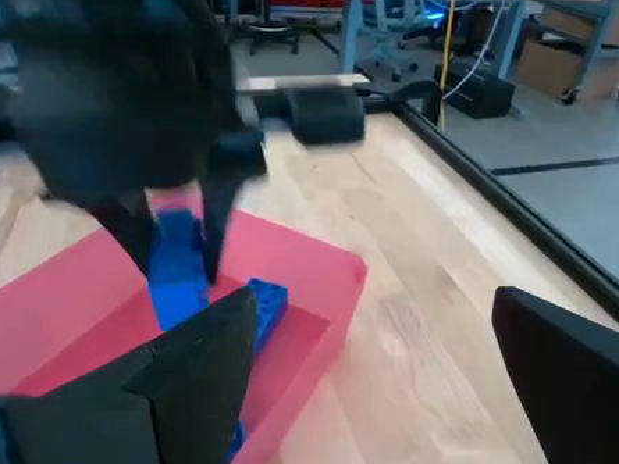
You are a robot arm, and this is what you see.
<question>Tell me the distance from the viewpoint to the point at (508, 449). Report lengths in centimetres. A rough figure will do.</question>
<answer>27</answer>
<question>Estimate the distance from the camera to the point at (615, 199). Report lengths in centimetres. A rough figure will do.</question>
<answer>221</answer>
<question>Estimate how far from the lens the point at (347, 439) is. Report lengths in centimetres. A rough figure will do.</question>
<answer>28</answer>
<question>Which of the point at (114, 217) or the point at (335, 185) is the shorter distance from the camera?</question>
<answer>point at (114, 217)</answer>
<question>How far is the point at (351, 170) from me, looking through this camera? Report lengths in centimetres. A rough figure will do.</question>
<answer>55</answer>
<question>What distance separates the point at (490, 131) from the camera? Report lengths in centimetres. A rough figure will do.</question>
<answer>280</answer>
<question>Based on this photo, what's the distance between the point at (335, 185) and the point at (114, 217)? Report lengths in centimetres. A rough figure will do.</question>
<answer>34</answer>
<question>Work out how far the point at (347, 439) is from the point at (490, 131). Report lengths in centimetres. A rough figure will do.</question>
<answer>287</answer>
